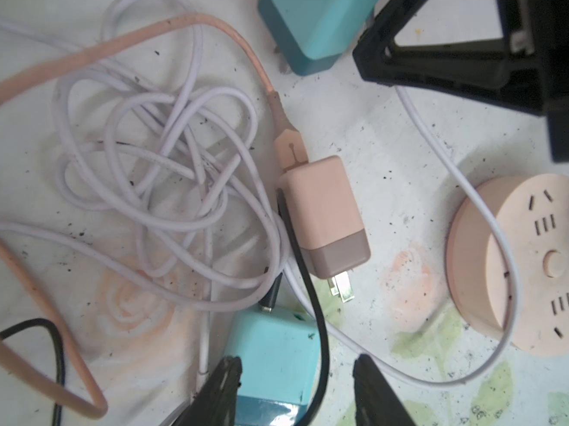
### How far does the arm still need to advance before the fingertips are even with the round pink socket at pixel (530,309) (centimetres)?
~6.0 cm

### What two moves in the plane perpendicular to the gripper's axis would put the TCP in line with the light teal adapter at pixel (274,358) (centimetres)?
Left 0.9 cm, down 2.2 cm

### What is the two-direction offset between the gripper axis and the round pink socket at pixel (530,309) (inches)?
Right 5.3 in, down 1.3 in

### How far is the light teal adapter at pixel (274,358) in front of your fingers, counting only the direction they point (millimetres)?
~23 mm

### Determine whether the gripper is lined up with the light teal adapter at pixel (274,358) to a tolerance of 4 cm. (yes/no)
Yes

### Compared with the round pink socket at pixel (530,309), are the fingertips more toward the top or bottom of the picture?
Bottom

